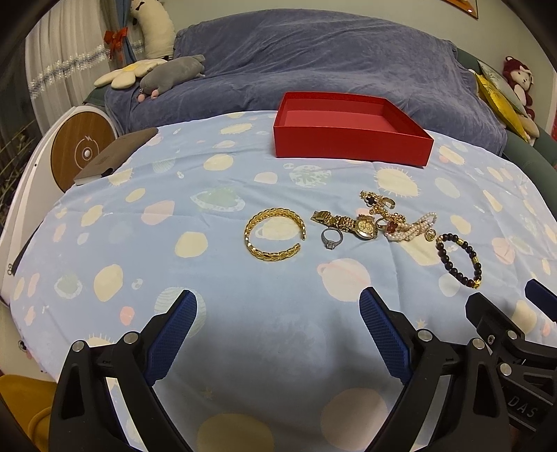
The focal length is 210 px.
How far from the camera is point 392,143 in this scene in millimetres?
255

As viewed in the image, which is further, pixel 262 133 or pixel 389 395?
pixel 262 133

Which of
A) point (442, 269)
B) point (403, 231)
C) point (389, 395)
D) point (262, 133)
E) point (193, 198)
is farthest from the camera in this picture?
point (262, 133)

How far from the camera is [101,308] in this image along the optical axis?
150mm

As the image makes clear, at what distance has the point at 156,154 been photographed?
1.143 feet

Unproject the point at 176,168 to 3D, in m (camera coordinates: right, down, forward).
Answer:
(-0.161, -0.101, 0.299)

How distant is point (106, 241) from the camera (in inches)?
8.21

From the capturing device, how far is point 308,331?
0.463 feet

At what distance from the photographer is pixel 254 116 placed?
1.421 feet

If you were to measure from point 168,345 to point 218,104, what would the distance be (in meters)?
0.97

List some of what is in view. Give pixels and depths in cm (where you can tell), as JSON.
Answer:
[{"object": "blue planet-print tablecloth", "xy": [146, 243], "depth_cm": 20.3}, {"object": "gold open cuff bangle", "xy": [275, 234]}, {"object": "pearl bracelet", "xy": [413, 228]}, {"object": "stone", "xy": [331, 238], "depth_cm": 19.6}, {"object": "open red box", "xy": [352, 144], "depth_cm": 26.8}, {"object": "gold watch", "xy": [352, 223], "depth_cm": 19.9}]

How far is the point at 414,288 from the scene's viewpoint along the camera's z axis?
0.15 m

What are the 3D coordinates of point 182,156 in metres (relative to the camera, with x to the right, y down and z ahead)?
(-0.166, -0.132, 0.325)

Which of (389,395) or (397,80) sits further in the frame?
(397,80)

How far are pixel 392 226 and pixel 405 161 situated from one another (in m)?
0.15

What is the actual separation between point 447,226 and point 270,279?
0.694 feet

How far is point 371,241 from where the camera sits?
191 millimetres

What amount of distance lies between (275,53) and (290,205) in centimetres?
120.4
